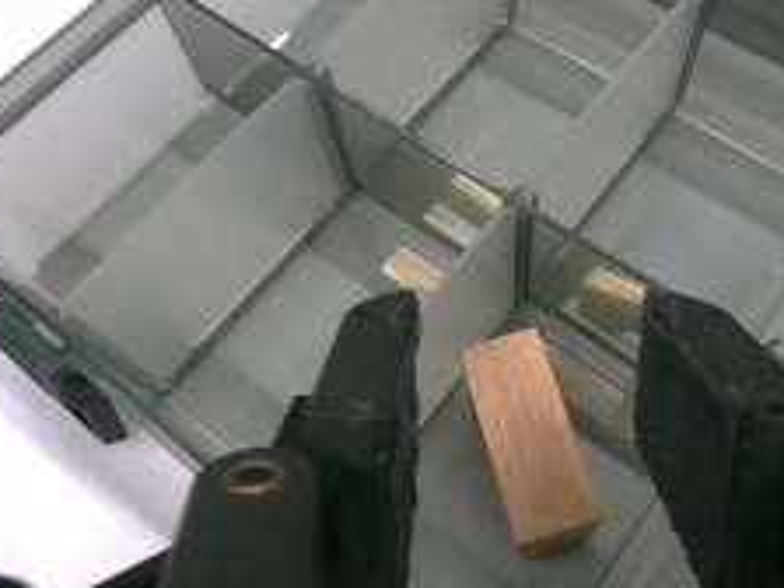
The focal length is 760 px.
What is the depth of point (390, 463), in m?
0.067
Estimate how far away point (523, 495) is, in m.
0.124
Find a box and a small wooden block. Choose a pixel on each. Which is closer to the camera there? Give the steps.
Box: pixel (250, 218), depth: about 15.1 cm
Small wooden block: pixel (530, 435), depth: about 12.8 cm
Comparison: 12.8 < 15.1
Closer: small wooden block
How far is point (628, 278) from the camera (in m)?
0.123
